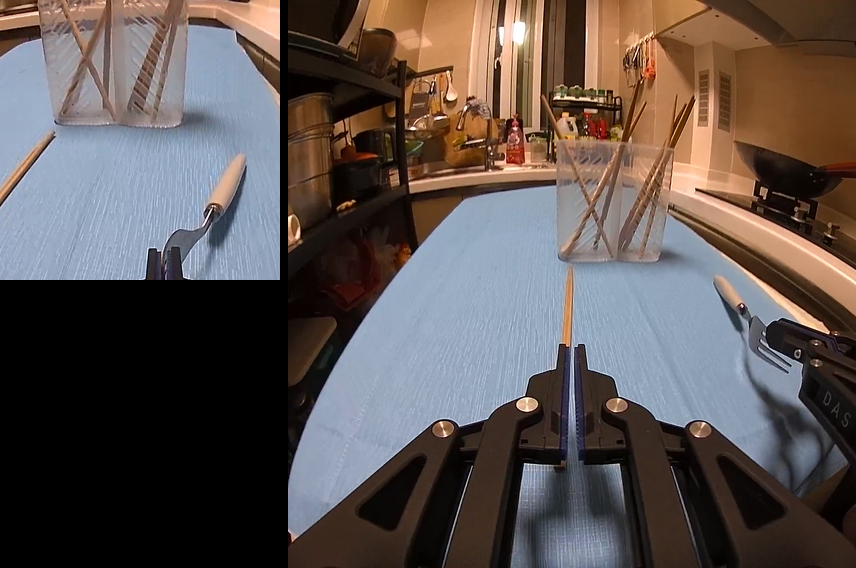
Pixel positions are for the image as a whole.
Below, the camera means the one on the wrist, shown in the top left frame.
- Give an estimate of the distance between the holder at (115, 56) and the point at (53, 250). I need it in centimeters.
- My estimate is 19.6 centimeters.
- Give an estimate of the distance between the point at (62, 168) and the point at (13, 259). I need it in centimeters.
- My estimate is 10.4 centimeters.
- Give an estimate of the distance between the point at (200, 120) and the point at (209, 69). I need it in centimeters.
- My estimate is 18.3 centimeters.
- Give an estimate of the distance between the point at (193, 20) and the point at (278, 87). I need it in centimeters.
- My estimate is 51.9 centimeters.
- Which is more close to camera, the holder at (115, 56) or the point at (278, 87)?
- The closer one is the holder at (115, 56).
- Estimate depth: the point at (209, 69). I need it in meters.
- 0.500 meters from the camera.
